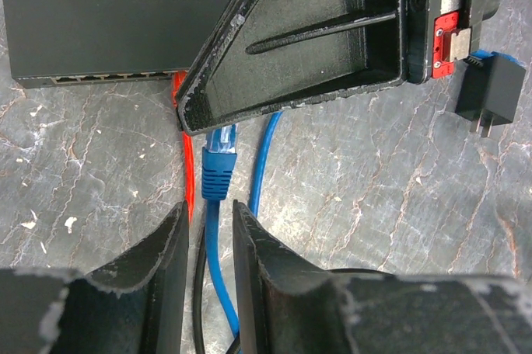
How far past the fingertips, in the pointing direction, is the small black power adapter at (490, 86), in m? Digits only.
0.145

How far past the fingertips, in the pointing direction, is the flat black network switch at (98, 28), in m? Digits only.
0.117

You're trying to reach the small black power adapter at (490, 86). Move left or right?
right

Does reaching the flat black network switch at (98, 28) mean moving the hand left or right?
left

